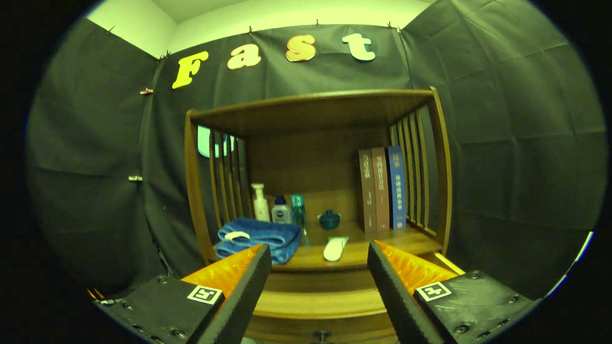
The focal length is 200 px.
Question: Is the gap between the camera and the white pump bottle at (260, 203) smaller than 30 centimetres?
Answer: No.

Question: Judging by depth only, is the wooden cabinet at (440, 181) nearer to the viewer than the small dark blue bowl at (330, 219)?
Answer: Yes.

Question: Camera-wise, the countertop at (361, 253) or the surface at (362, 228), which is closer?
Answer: The countertop at (361, 253).

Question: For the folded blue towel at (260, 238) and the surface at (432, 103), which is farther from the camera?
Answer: The folded blue towel at (260, 238).

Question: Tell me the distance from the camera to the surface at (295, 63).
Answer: 105.3 centimetres.

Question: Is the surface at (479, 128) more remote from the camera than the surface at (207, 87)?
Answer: No.

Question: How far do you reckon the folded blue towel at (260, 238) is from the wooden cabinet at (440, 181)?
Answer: 40.3 centimetres.

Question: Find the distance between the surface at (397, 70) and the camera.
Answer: 99.8 centimetres.

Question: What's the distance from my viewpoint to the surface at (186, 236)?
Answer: 105.7 centimetres.

